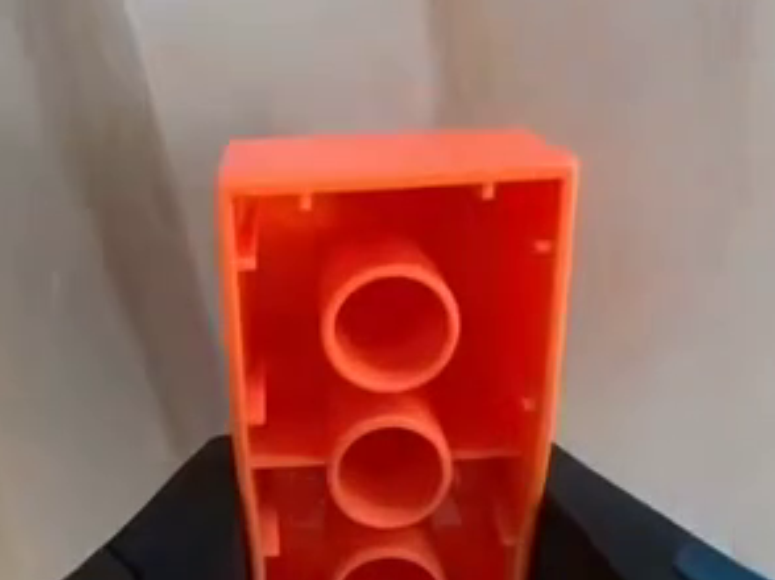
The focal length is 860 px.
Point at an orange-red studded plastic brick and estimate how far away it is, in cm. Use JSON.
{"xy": [391, 233], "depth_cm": 8.4}
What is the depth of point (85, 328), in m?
0.129
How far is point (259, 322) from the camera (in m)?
0.088
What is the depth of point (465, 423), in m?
0.087
